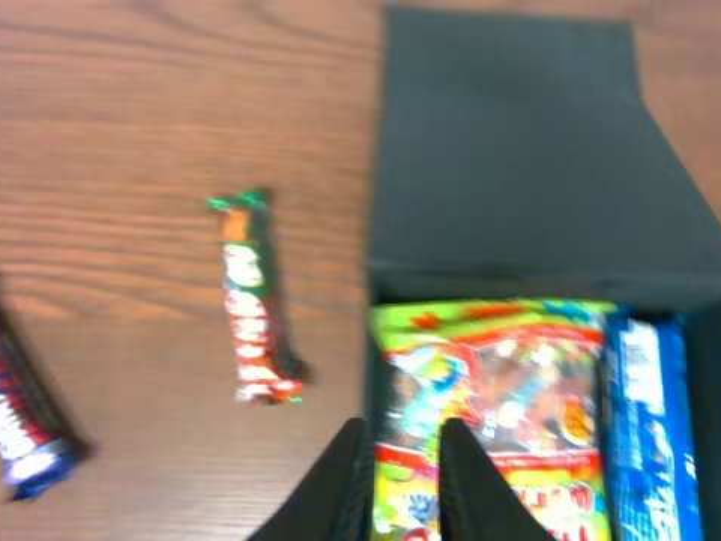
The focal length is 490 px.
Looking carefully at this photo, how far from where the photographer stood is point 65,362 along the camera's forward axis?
12.38 inches

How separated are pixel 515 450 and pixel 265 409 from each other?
0.490 feet

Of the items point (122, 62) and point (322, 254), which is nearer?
point (322, 254)

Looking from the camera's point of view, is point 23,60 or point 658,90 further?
point 23,60

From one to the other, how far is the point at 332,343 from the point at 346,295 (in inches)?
1.27

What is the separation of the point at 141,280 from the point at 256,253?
83mm

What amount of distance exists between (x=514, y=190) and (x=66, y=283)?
0.288 metres

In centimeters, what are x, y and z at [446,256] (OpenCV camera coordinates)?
(4.4, -0.7, 24.4)

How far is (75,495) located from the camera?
293mm

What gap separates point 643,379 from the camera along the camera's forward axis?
25.3 centimetres

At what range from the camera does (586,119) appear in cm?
33.4

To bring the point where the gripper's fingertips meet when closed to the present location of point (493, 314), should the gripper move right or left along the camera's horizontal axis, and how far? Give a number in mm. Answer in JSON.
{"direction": "right", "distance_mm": 69}

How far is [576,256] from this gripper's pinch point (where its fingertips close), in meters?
0.186

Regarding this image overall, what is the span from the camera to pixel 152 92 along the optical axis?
0.369 metres

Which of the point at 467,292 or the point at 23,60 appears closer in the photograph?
the point at 467,292

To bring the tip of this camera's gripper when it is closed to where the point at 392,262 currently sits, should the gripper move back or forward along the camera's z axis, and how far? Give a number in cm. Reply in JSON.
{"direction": "forward", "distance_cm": 14.7}

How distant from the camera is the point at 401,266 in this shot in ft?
0.789

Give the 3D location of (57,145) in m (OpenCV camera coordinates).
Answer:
(-0.211, -0.088, 0.359)

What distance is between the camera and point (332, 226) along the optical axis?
334 mm

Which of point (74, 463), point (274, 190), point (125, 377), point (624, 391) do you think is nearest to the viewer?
point (624, 391)

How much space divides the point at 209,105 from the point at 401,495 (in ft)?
0.962

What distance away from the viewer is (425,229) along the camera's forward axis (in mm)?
256

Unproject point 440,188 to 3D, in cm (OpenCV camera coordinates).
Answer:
(4.7, -4.7, 28.0)

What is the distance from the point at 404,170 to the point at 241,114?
142mm

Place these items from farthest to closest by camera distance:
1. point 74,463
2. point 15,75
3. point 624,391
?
point 15,75
point 74,463
point 624,391

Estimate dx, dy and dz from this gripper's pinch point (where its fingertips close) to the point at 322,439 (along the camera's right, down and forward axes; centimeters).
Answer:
(-3.0, 6.8, 20.0)

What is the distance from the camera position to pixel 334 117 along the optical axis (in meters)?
0.357
